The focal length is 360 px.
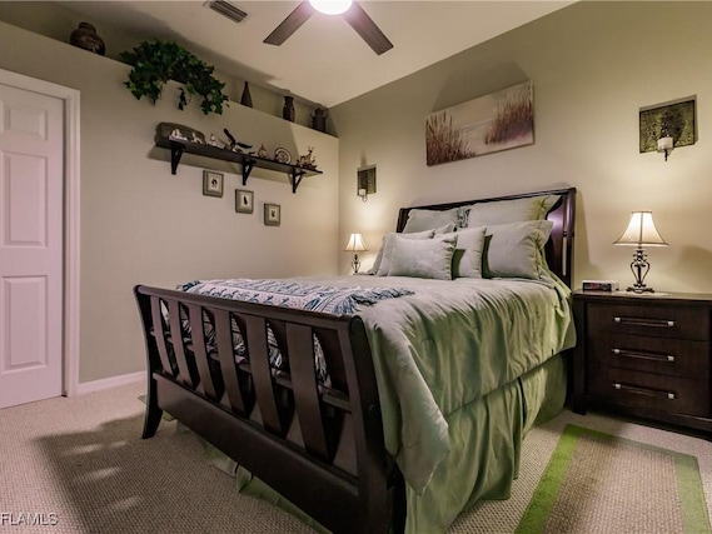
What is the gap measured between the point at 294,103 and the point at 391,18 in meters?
1.75

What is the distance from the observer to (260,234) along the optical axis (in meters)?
3.76

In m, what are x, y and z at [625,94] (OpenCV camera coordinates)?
(1.86, -1.19, 2.40)

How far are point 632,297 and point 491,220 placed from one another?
3.46 feet

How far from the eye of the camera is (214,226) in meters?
3.41

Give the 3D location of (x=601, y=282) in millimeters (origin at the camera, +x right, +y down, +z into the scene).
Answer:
(1561, 95, 2223)

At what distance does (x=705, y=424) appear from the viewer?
1769 mm

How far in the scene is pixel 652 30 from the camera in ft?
7.53

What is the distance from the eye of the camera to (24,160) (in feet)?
8.14

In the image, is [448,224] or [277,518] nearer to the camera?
[277,518]

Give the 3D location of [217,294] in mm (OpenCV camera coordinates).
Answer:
(-607, 121, 1612)

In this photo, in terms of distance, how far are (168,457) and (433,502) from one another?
134 cm

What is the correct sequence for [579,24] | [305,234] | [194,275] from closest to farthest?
[579,24]
[194,275]
[305,234]

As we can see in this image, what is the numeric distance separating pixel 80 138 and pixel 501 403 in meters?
3.19

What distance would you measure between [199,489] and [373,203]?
3.15m

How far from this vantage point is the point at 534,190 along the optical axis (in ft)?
9.27

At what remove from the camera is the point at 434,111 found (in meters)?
3.48

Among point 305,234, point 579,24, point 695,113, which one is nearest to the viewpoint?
point 695,113

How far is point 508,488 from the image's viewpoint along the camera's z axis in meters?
1.39

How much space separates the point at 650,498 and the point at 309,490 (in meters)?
1.34

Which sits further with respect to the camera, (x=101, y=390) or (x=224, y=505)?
(x=101, y=390)

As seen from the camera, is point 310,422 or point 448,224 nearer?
point 310,422

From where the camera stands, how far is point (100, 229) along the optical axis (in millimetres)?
2766
